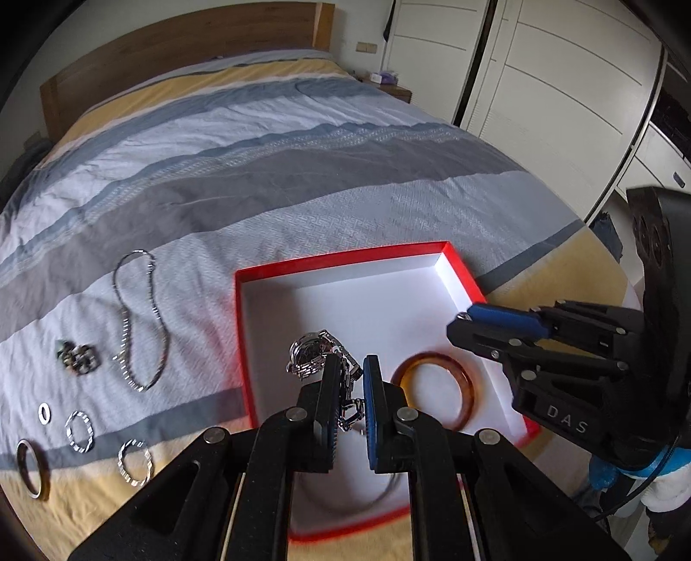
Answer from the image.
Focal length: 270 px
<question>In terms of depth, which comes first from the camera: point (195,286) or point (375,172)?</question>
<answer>Point (195,286)</answer>
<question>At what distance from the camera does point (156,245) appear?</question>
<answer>Roughly 0.243 metres</answer>
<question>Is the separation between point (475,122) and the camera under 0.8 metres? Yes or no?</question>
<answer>No</answer>
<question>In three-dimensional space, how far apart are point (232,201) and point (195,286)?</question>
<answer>Roughly 0.136 metres</answer>
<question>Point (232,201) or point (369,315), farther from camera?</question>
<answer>Point (232,201)</answer>
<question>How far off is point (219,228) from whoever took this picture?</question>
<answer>Roughly 0.270 metres</answer>
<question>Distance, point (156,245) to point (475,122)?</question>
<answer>Roughly 1.566 metres</answer>
